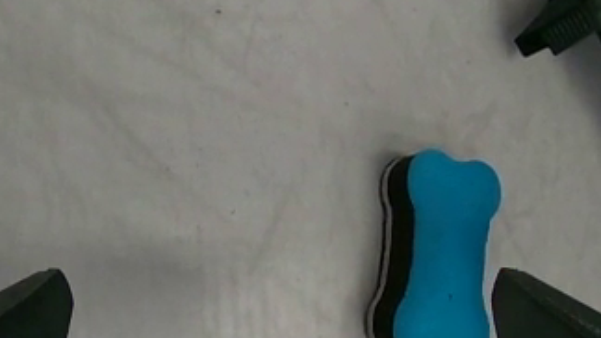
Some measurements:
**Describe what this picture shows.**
A blue, bone-shaped eraser with a black and grey layered side lies on a smudged whitish surface, with black gripper fingers at the lower corners and a black object at the top right.

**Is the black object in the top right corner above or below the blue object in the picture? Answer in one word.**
Above

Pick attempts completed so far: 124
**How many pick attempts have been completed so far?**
124 pick attempts

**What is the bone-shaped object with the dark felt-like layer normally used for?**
Wiping a whiteboard clean

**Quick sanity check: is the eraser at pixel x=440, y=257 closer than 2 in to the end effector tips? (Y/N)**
N

